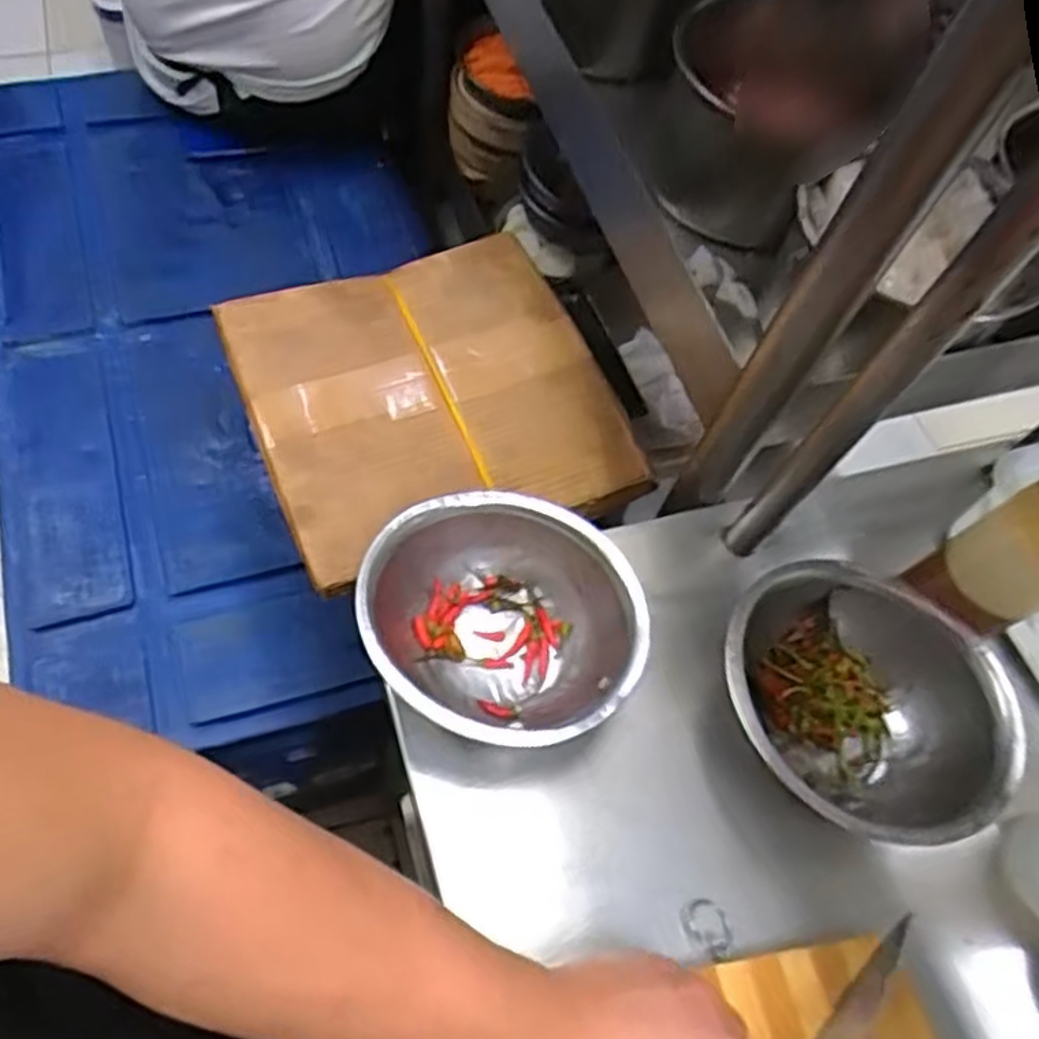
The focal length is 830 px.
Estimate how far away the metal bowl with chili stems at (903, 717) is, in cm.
53.2
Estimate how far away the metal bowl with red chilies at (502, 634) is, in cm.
55.4
